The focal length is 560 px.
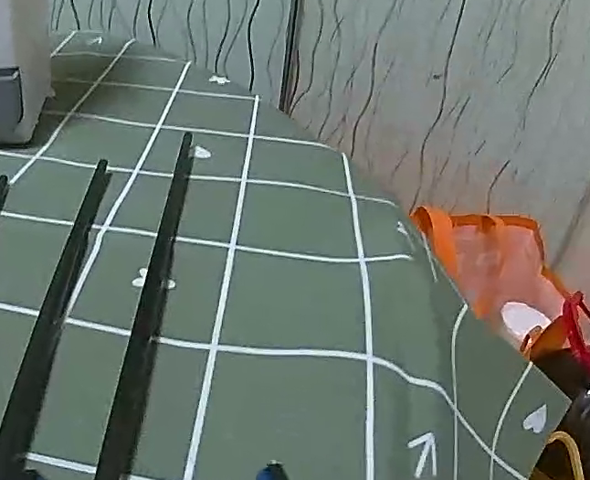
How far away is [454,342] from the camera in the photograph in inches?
8.15

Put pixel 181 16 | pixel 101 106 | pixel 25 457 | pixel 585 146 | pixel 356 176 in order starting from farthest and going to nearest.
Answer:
pixel 585 146, pixel 181 16, pixel 101 106, pixel 356 176, pixel 25 457

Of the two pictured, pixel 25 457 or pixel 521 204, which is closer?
pixel 25 457

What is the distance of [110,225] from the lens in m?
0.206

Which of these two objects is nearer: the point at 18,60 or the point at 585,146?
the point at 18,60

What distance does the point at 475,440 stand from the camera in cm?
20.4

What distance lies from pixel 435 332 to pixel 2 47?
0.215 m

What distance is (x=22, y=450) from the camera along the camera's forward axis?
12.3 centimetres

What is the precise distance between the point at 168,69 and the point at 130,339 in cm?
24.2

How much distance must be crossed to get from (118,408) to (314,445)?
5.5 cm

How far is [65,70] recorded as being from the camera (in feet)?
1.090

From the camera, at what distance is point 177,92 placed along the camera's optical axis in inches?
12.85

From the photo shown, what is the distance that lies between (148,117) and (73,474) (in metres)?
0.212

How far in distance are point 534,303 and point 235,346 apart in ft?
1.774

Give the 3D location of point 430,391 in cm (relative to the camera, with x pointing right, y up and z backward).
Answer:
(4.6, -4.7, -17.8)

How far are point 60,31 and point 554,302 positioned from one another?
558 millimetres

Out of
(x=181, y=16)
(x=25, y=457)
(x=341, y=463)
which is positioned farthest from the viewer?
(x=181, y=16)

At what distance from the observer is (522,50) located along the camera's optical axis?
0.612m

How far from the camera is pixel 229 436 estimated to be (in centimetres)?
14.2

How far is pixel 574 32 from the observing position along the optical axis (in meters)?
0.592

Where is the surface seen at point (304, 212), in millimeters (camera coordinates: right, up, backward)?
(4, 11, -235)

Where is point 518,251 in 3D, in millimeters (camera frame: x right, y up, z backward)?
(270, -3, -640)
